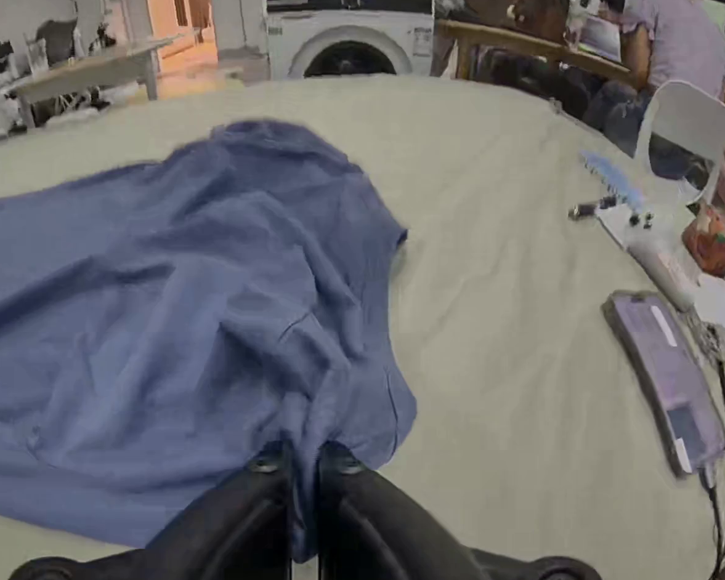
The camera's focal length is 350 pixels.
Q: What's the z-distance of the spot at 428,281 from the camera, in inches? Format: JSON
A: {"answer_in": 10.8}
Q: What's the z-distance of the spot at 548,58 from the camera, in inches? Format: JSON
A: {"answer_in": 40.7}
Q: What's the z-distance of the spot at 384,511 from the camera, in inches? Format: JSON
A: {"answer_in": 2.8}
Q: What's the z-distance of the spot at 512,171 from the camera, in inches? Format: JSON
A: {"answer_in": 17.0}
